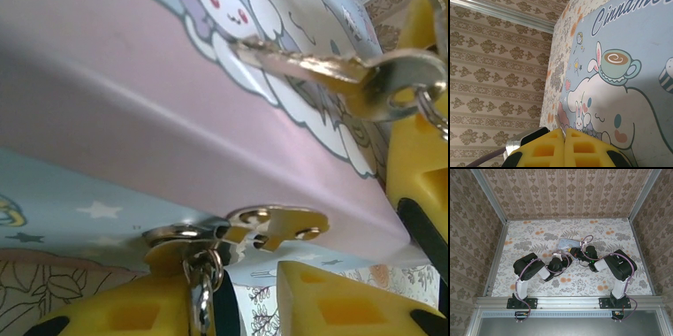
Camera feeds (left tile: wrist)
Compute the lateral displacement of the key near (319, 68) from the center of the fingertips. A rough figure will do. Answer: Right by 0.01 metres
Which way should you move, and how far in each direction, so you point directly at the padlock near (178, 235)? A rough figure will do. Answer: Left by 0.01 metres and up by 0.03 metres
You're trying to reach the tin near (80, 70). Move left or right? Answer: Left
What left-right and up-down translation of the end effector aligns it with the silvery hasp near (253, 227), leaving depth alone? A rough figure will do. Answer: Right by 0.00 metres and up by 0.03 metres
